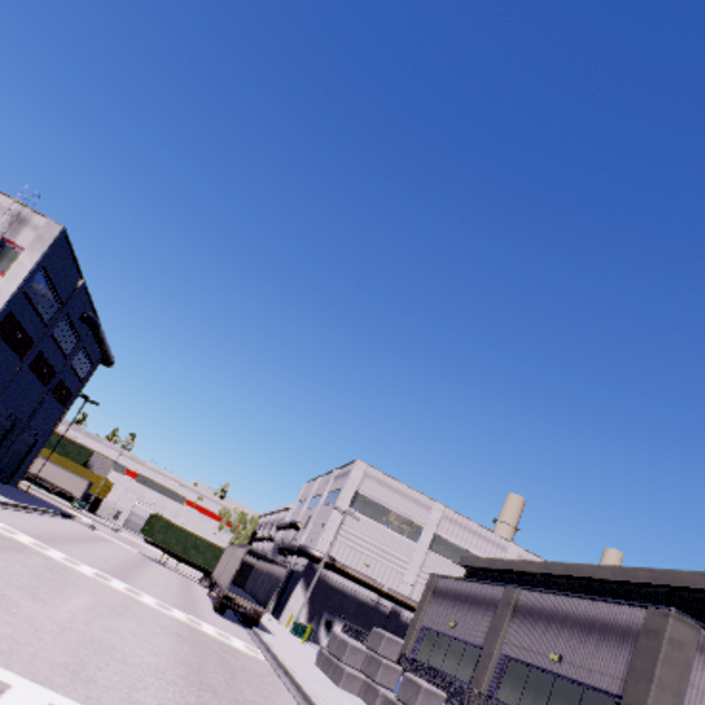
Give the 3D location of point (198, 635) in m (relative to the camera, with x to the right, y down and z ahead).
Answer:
(-5.70, 10.49, 22.07)

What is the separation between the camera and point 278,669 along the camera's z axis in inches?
908

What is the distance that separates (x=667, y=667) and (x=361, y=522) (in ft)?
125

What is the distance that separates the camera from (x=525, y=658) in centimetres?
2092

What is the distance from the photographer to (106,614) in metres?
17.2

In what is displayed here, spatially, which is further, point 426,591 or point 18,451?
point 18,451

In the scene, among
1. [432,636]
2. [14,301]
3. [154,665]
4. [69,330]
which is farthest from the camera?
[69,330]

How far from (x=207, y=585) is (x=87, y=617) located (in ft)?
127

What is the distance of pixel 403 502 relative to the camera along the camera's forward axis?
176 feet

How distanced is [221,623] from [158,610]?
24.7ft

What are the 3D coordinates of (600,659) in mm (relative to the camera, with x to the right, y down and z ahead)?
(7302, 9118, 17674)

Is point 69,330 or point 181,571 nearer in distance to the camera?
point 69,330

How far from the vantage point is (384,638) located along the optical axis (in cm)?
2611

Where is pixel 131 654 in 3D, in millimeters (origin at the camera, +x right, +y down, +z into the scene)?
(-5113, 7008, 13777)

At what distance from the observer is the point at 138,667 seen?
12.9 meters

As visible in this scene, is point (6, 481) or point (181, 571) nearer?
point (6, 481)

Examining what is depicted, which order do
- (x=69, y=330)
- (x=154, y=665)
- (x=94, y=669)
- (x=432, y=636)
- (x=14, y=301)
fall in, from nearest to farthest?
(x=94, y=669) → (x=154, y=665) → (x=432, y=636) → (x=14, y=301) → (x=69, y=330)

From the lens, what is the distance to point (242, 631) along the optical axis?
103 ft

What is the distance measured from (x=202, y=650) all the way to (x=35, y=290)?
2707 cm

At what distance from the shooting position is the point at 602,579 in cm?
3111

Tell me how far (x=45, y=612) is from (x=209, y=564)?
135 feet

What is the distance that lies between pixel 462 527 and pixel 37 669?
48507 mm

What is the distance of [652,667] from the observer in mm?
15593
